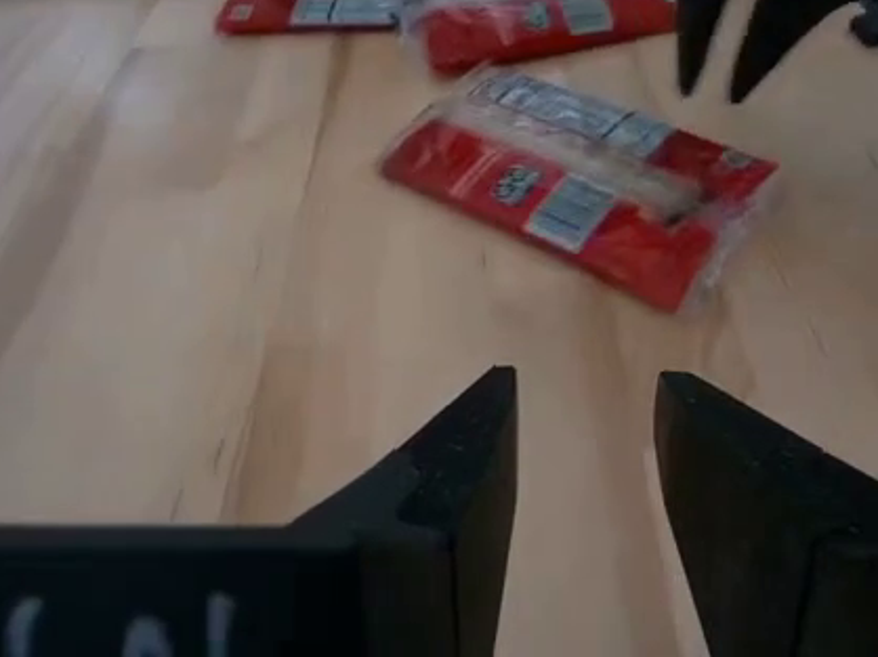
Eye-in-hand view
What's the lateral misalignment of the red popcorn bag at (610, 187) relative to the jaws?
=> right 0.022 m
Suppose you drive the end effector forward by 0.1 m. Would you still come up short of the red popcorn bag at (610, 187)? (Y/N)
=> Y
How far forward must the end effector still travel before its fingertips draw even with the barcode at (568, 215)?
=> 0.186 m
